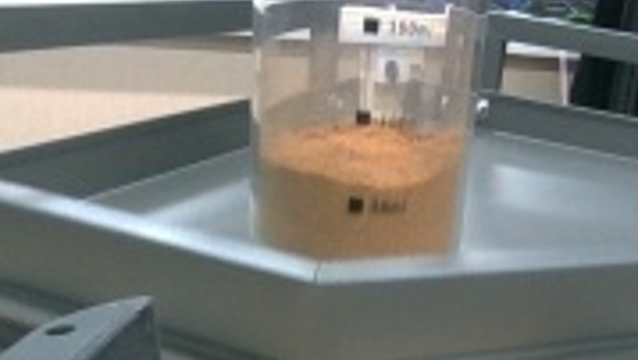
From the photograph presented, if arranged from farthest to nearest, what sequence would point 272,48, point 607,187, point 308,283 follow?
point 607,187
point 272,48
point 308,283

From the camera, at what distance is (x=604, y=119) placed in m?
0.365

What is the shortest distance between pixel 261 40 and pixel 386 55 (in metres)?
0.035

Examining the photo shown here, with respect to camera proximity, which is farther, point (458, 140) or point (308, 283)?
point (458, 140)

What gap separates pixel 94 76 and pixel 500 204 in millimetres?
1607

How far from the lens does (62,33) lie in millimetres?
242

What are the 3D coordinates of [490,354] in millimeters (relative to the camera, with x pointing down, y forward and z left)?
(40, 172, -39)

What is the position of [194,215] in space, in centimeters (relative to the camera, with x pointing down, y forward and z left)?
(1.2, 26.6, 3.9)

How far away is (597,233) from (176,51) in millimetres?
1652

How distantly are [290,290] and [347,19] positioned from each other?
0.072 m

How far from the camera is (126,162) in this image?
0.292 m

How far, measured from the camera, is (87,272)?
0.611 feet

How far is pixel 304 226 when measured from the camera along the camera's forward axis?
206 mm

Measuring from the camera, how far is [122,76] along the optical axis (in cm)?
179.1

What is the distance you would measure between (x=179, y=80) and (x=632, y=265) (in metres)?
1.715

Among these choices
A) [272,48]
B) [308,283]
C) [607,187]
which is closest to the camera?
[308,283]

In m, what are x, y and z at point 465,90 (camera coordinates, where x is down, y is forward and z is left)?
(-0.024, 0.206, -0.039)

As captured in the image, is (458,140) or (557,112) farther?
(557,112)

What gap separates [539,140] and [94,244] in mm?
259

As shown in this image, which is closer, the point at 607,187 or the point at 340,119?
the point at 340,119

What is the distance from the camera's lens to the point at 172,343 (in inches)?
7.01

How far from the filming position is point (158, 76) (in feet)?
5.957

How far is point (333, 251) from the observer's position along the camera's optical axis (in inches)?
8.00
